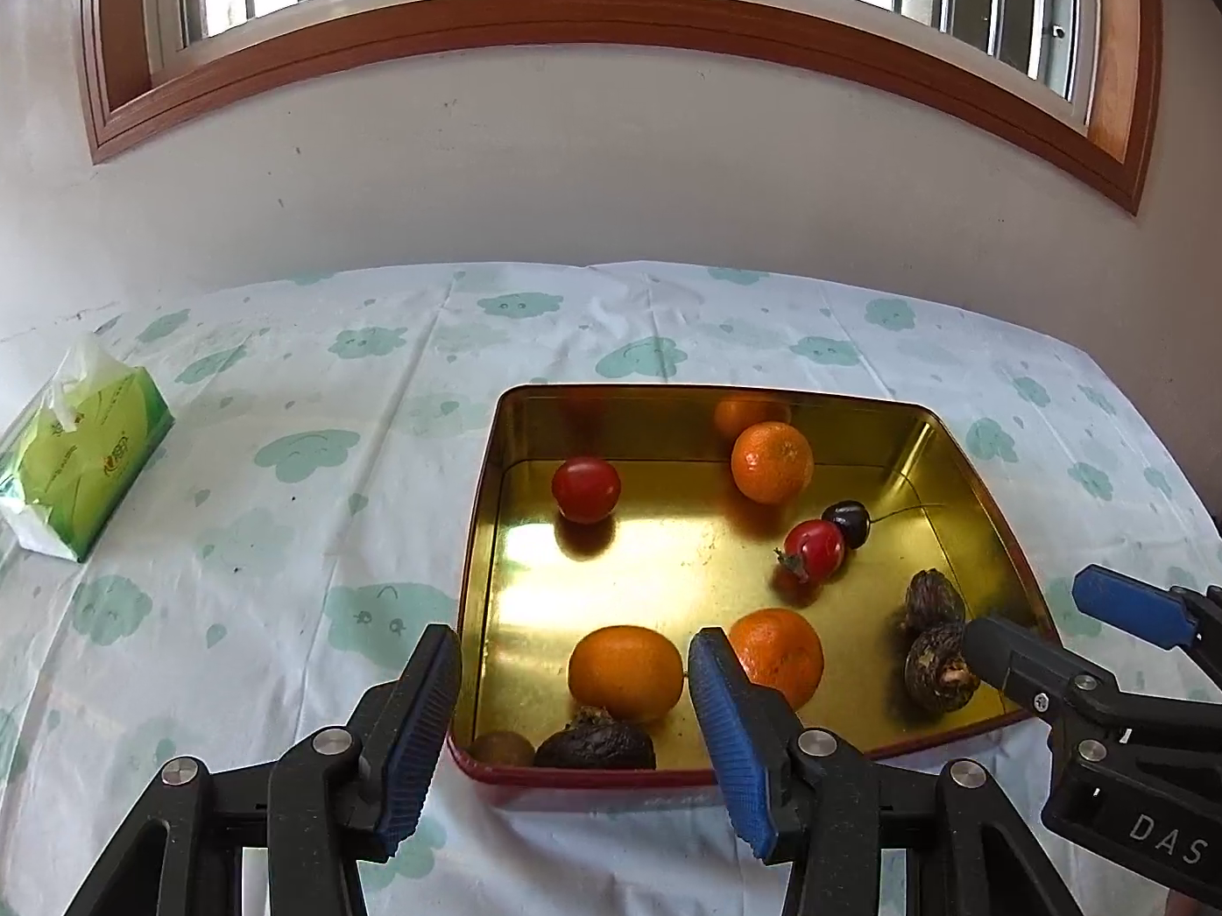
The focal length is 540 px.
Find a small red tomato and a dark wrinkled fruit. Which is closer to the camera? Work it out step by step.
Small red tomato: pixel (586, 487), depth ≈ 24.4 cm
Dark wrinkled fruit: pixel (596, 740), depth ≈ 15.1 cm
Depths: 15.1 < 24.4
Answer: dark wrinkled fruit
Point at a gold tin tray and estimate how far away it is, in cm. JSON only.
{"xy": [683, 554], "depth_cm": 24.6}
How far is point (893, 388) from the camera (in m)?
0.351
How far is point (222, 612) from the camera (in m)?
0.217
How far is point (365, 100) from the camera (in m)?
0.451
